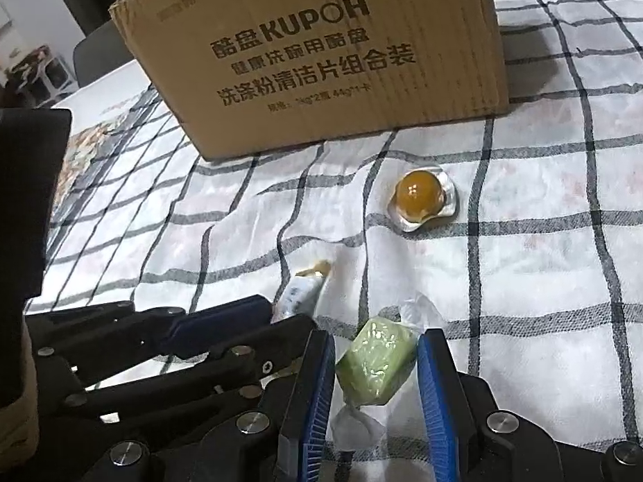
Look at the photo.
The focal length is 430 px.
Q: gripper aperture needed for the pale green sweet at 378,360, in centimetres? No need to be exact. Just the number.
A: 2
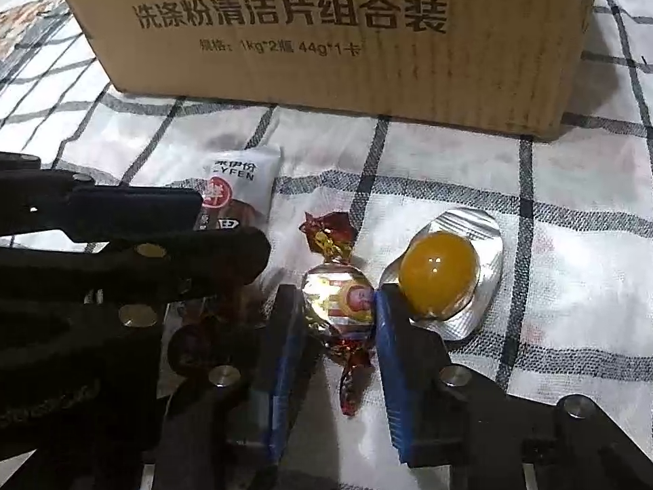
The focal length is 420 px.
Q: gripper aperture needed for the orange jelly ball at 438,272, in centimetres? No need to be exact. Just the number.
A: 2
